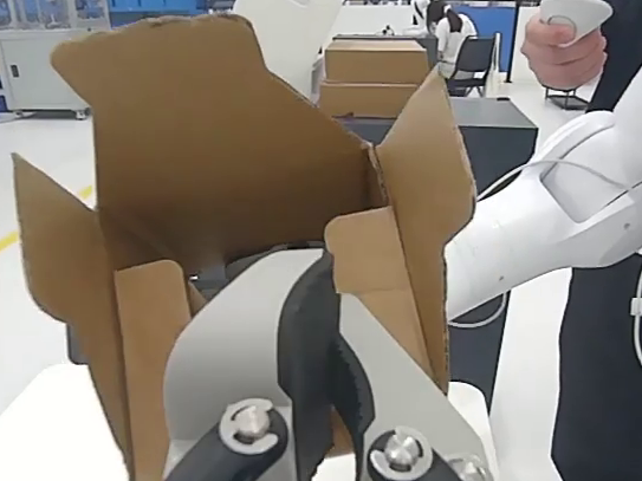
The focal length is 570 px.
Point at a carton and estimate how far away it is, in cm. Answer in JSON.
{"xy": [215, 166], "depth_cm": 14.5}
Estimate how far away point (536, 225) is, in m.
0.47
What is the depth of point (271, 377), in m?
0.09
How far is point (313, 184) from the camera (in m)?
0.16
